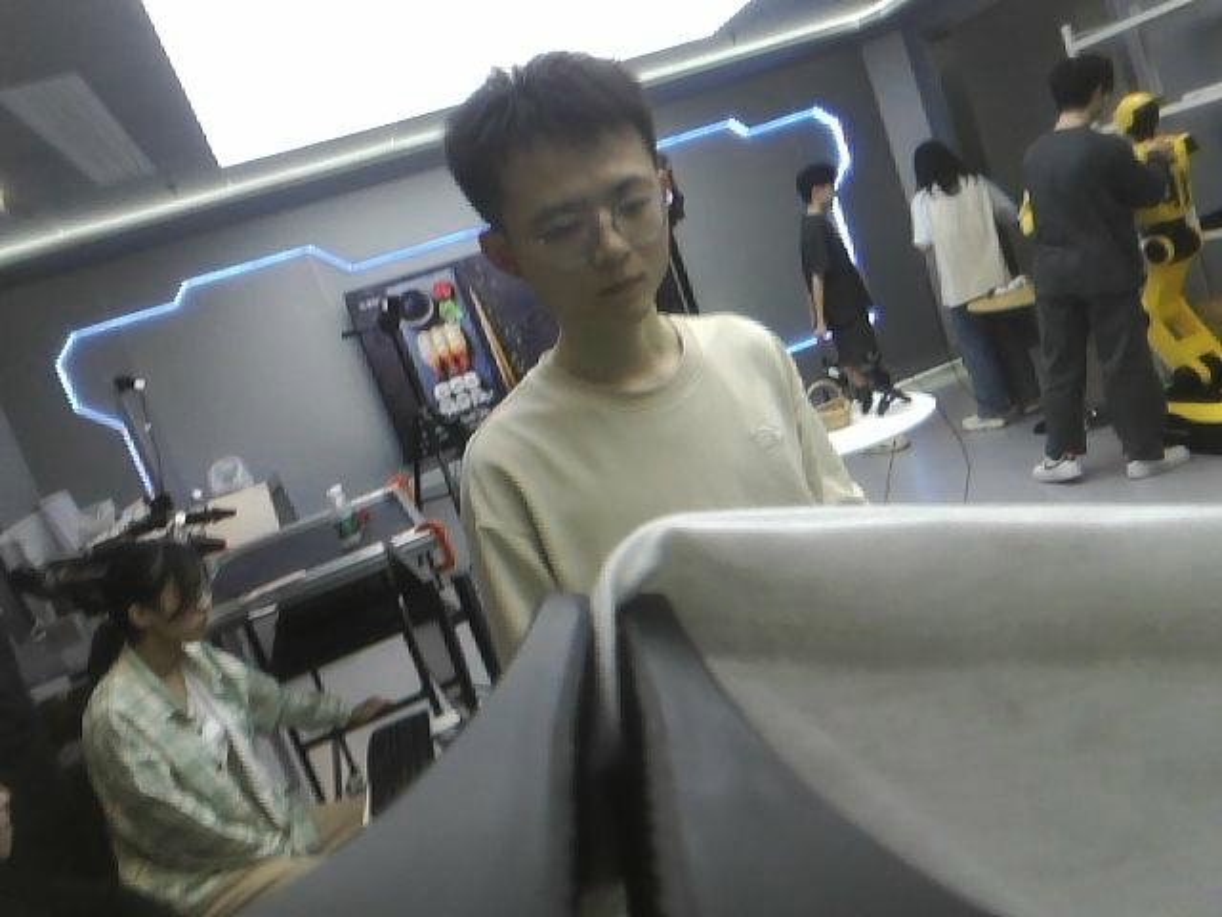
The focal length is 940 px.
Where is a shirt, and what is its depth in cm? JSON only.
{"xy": [575, 463], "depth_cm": 77.3}
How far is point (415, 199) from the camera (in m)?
4.420
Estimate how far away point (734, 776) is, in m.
0.076
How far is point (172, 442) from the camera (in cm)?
432.7
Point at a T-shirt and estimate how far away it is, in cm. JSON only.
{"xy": [1089, 182], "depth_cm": 315.1}
